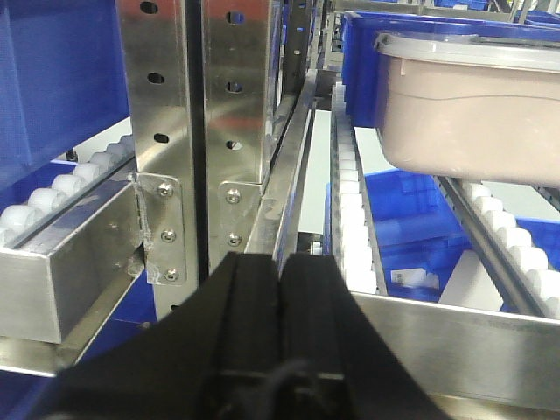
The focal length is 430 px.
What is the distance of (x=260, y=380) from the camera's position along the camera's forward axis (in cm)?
7.1

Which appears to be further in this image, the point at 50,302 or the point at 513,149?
the point at 513,149

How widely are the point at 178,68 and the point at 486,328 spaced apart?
25.4 cm

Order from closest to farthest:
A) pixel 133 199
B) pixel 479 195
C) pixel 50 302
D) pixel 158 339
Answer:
pixel 158 339 → pixel 50 302 → pixel 133 199 → pixel 479 195

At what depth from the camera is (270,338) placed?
80 millimetres

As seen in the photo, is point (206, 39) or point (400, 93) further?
point (400, 93)

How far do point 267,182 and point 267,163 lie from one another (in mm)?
24

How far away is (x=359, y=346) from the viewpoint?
0.07 m

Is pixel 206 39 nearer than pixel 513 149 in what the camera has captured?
Yes

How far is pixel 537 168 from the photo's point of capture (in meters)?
0.47

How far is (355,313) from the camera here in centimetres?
8.6

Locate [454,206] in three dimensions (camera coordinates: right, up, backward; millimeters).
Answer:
(239, -19, -562)

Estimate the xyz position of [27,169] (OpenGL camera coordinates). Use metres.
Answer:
(-0.228, 0.021, -0.410)

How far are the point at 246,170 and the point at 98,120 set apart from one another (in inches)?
10.08

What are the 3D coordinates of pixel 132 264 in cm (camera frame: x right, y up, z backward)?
(-12.1, -6.5, -38.4)

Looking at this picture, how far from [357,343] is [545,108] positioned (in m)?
0.47

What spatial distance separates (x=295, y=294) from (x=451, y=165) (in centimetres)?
44.1

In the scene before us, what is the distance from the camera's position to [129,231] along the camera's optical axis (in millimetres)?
367

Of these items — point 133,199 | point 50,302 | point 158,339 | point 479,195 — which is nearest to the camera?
point 158,339

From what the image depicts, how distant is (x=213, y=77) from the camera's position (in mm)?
312

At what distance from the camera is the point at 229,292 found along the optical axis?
93 millimetres

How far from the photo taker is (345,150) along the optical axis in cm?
58.9

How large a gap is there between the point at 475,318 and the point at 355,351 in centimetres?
19.7
